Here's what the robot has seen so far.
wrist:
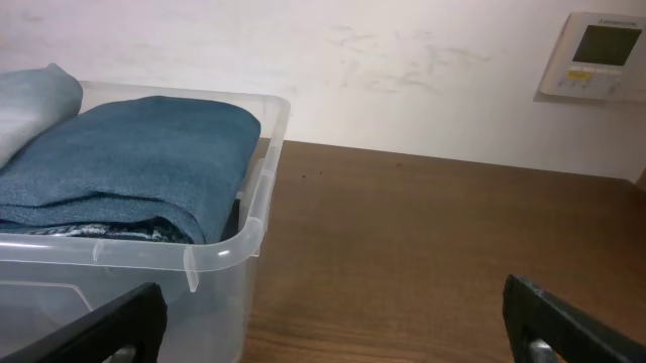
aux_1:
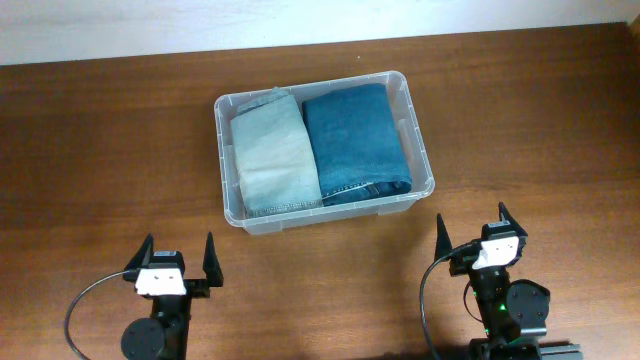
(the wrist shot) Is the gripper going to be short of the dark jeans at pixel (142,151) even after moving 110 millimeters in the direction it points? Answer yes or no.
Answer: yes
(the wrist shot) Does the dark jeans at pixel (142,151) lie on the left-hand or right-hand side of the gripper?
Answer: Should be left.
